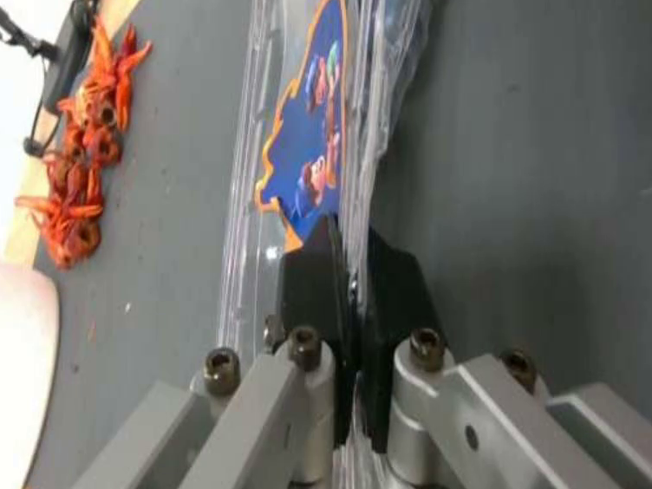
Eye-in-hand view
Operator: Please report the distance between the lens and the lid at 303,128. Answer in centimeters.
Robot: 15.3cm
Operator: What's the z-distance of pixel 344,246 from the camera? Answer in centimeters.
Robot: 12.1cm
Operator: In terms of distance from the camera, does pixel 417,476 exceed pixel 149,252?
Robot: No
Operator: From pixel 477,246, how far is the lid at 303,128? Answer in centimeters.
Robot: 6.7cm
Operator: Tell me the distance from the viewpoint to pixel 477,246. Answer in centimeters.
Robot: 13.9cm
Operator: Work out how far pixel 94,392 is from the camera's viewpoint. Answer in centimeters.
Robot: 33.6cm
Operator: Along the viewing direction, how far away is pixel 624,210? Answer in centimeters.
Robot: 11.4cm
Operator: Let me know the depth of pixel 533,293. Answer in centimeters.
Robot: 12.5cm
